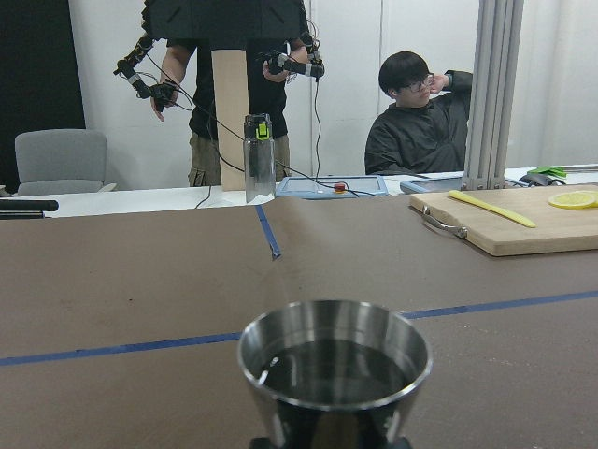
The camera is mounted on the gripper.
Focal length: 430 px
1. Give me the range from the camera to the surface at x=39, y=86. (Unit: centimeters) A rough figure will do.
218
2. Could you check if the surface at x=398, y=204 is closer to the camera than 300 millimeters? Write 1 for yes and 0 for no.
0
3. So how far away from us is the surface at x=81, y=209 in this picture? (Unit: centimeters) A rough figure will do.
114
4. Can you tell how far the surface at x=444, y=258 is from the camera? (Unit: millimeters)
475
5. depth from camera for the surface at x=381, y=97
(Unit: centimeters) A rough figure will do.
266
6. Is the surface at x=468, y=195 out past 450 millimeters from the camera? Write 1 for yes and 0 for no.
1
